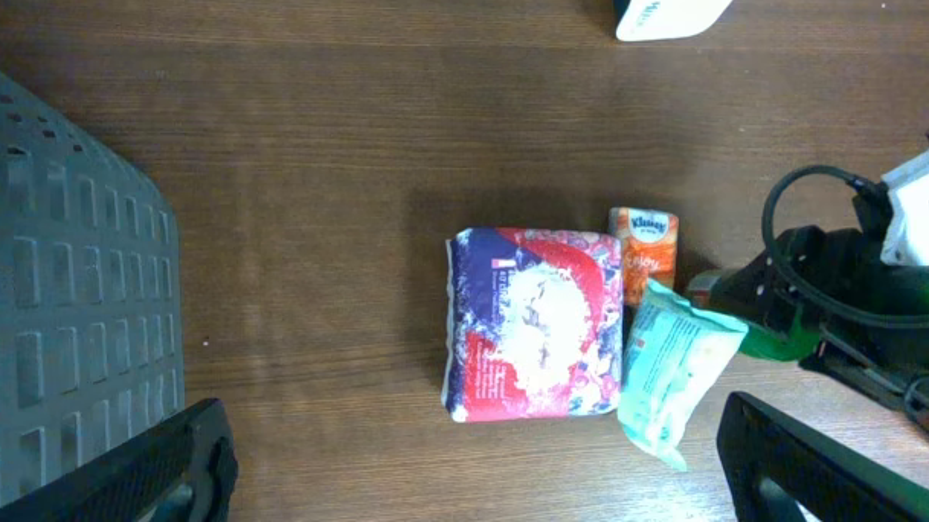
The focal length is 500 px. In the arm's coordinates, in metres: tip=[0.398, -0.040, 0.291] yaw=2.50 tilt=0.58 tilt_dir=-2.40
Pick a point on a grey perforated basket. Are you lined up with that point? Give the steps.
Grey perforated basket: at (86, 325)
Going straight down, the gripper lands at: (430, 331)
Gap right in the image ~ -0.171 m
Gap up in the image ~ 0.010 m
Image right, in the arm's axes = (cos(yaw), sin(yaw)) = (cos(2.50), sin(2.50)) = (-0.801, 0.598)
Image up, in the arm's axes = (-sin(yaw), cos(yaw)) = (-0.598, -0.801)
Move = gap right * image right + gap up * image up = -0.171 * (-0.801, 0.598) + 0.010 * (-0.598, -0.801) = (0.131, -0.110) m
New position = tip + move = (0.398, -0.040) + (0.131, -0.110) = (0.529, -0.150) m
Distance to move = sqrt(0.131**2 + (-0.110)**2) = 0.171 m
Lined up (within 0.02 m)? 0.171 >= 0.02, so no
